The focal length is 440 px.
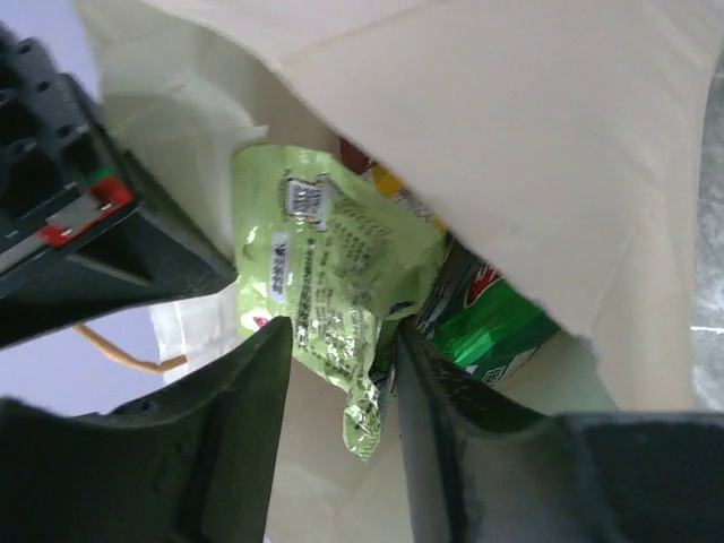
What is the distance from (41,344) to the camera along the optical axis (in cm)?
41.6

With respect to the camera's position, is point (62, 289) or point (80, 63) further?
point (80, 63)

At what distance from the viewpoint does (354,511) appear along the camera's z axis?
9.62 inches

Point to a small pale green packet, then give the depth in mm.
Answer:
[328, 272], 141 mm

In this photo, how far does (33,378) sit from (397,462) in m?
0.36

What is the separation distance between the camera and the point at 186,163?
0.14m

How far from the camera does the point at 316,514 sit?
0.801ft

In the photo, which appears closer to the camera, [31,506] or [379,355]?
[31,506]

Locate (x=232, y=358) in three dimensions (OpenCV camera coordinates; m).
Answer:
(-0.030, 0.020, 0.105)

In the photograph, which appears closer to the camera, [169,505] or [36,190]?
[169,505]

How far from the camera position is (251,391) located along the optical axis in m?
0.09

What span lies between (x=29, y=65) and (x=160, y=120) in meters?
0.03

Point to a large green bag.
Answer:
(498,316)

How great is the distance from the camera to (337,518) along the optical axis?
242mm

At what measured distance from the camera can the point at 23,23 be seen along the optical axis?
40.6cm

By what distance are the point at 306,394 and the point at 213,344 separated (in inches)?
3.77

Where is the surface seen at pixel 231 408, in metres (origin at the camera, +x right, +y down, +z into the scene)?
(-0.023, 0.024, 0.080)

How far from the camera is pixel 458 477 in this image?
52 millimetres

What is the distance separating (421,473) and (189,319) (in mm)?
150
